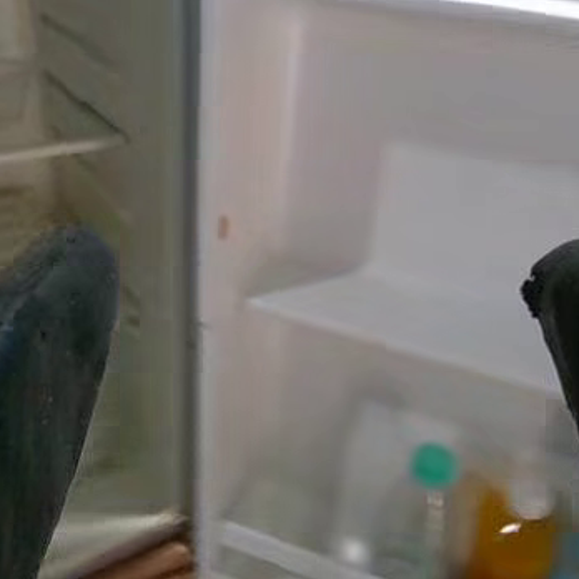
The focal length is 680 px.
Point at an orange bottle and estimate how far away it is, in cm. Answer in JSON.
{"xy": [514, 546], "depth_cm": 46.1}
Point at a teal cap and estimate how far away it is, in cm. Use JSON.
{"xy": [436, 468], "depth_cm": 47.7}
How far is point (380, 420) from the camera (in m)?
0.484
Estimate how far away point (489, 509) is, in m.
0.469
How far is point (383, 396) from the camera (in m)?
0.475
